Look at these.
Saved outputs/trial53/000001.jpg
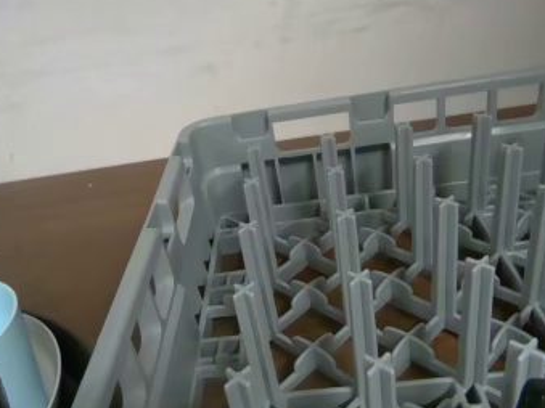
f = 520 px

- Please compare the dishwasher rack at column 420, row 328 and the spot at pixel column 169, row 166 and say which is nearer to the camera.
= dishwasher rack at column 420, row 328
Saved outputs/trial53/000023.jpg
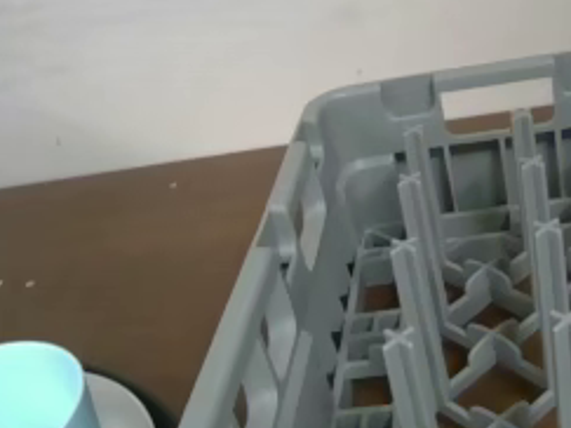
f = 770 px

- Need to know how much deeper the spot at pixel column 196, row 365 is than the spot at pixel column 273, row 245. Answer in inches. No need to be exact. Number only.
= 4
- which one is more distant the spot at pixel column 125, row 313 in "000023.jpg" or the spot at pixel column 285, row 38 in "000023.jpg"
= spot at pixel column 285, row 38 in "000023.jpg"
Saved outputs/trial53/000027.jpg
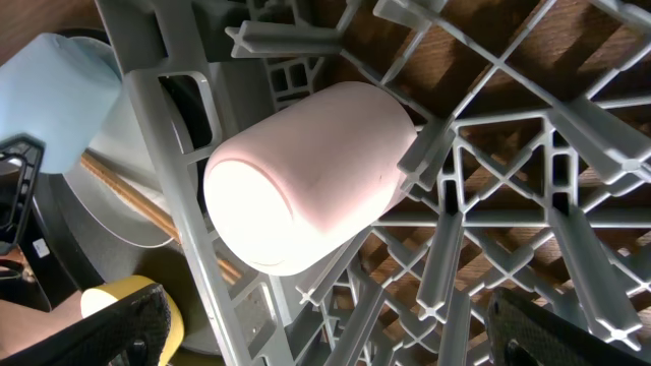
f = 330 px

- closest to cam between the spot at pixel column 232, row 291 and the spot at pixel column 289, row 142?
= spot at pixel column 289, row 142
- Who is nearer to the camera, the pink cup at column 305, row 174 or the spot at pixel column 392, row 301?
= pink cup at column 305, row 174
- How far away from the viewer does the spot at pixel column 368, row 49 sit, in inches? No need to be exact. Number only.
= 7
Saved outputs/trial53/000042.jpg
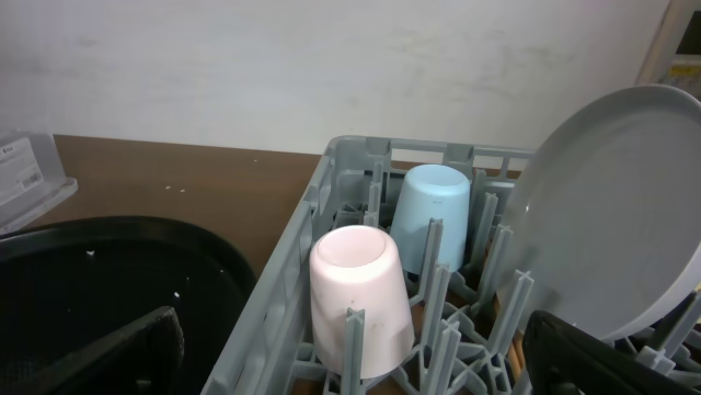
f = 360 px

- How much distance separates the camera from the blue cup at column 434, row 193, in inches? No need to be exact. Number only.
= 12
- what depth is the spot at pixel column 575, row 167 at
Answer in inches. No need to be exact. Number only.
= 11
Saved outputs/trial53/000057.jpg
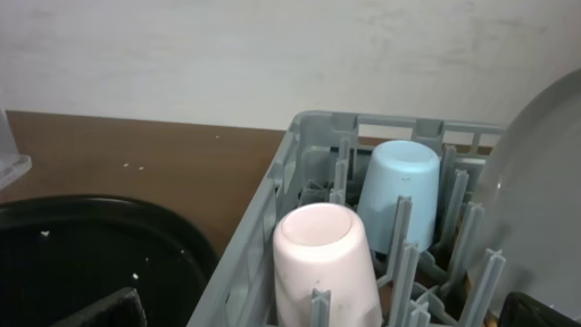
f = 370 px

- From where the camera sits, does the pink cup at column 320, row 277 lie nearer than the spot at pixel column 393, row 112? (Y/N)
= Y
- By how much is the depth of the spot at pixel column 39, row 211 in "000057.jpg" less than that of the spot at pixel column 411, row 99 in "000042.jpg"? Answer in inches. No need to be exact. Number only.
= 6
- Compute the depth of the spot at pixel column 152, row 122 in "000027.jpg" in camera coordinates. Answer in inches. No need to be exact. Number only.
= 5
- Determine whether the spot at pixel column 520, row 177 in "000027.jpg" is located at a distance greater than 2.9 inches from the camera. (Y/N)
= Y
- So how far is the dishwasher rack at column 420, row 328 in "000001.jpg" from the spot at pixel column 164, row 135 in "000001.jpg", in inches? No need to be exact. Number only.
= 17
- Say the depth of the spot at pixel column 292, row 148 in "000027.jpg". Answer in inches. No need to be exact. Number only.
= 5
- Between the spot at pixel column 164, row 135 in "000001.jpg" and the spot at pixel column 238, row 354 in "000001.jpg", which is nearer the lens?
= spot at pixel column 238, row 354 in "000001.jpg"
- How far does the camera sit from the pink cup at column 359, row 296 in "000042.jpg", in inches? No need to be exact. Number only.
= 8
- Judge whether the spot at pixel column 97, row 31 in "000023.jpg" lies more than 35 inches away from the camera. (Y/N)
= N
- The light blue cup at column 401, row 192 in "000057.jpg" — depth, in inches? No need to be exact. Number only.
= 12
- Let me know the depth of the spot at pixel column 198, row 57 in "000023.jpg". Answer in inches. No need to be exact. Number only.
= 25
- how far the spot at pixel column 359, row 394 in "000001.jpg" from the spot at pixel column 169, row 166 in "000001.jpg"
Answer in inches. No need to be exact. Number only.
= 8
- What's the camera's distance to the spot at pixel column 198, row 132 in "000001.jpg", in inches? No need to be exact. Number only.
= 16
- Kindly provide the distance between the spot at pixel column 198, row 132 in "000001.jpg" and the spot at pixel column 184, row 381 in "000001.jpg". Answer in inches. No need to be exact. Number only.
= 8
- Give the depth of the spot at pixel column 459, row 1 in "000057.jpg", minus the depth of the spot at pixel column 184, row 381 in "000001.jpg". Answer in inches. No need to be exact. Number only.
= 9
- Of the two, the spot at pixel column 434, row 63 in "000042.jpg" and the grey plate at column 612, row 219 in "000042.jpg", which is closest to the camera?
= grey plate at column 612, row 219 in "000042.jpg"
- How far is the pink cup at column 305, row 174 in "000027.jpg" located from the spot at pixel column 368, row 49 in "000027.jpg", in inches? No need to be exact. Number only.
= 4
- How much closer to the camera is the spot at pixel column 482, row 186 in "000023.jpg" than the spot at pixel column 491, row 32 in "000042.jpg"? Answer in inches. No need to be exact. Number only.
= 3
